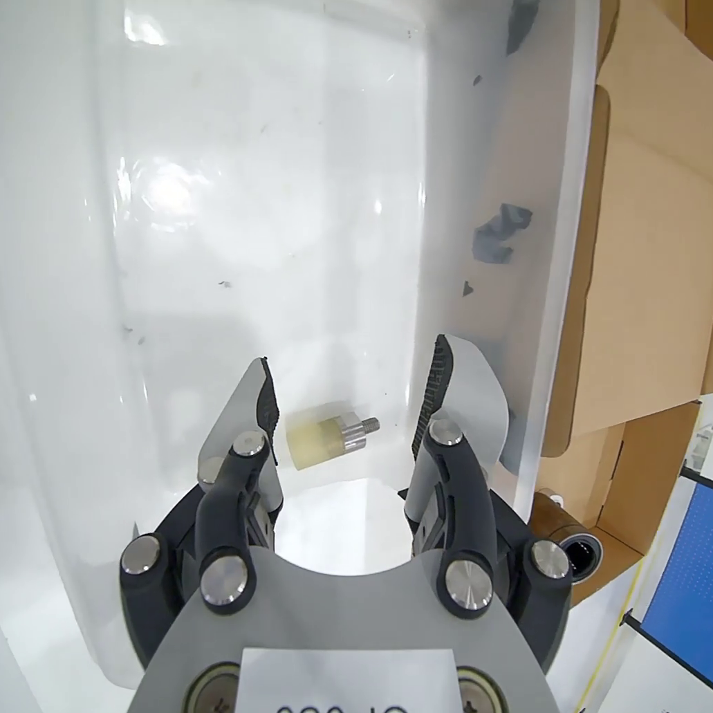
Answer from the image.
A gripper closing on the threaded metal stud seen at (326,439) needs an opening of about 3.5 centimetres.
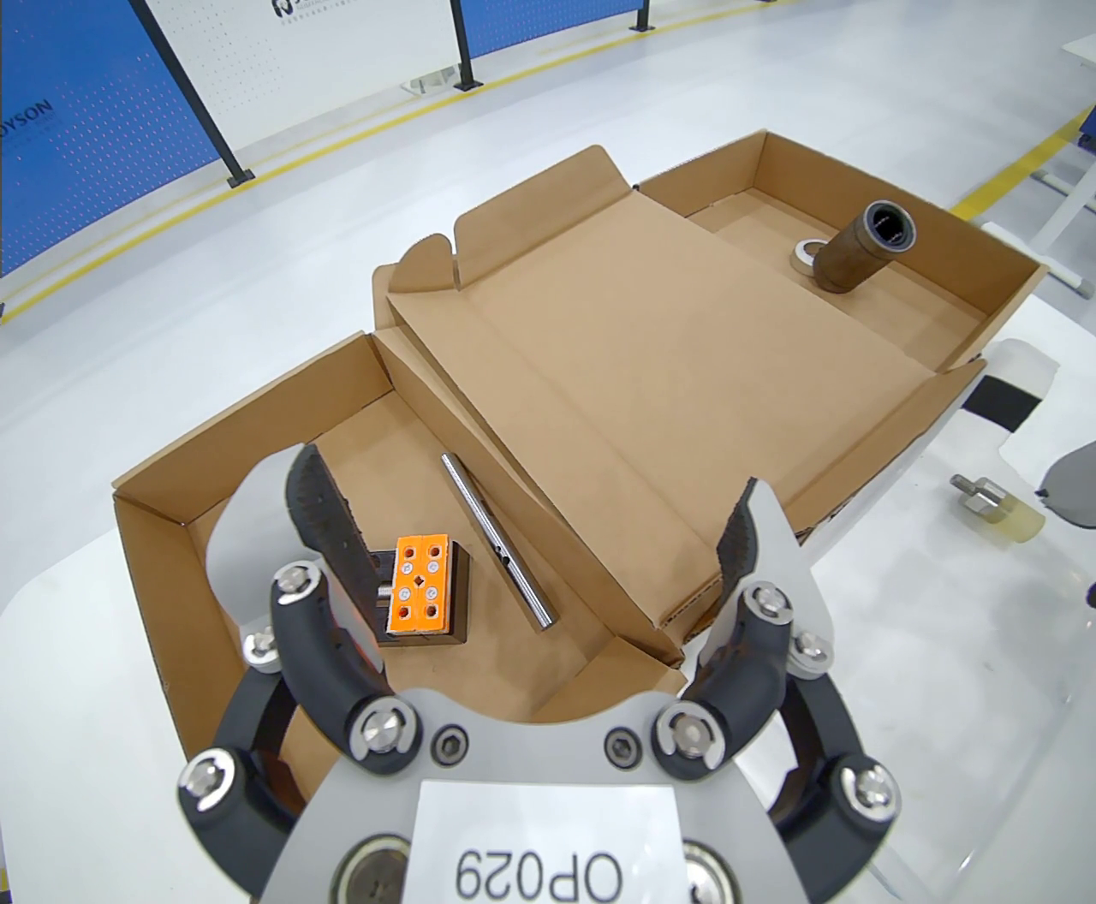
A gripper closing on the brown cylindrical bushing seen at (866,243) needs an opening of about 4.9 centimetres.
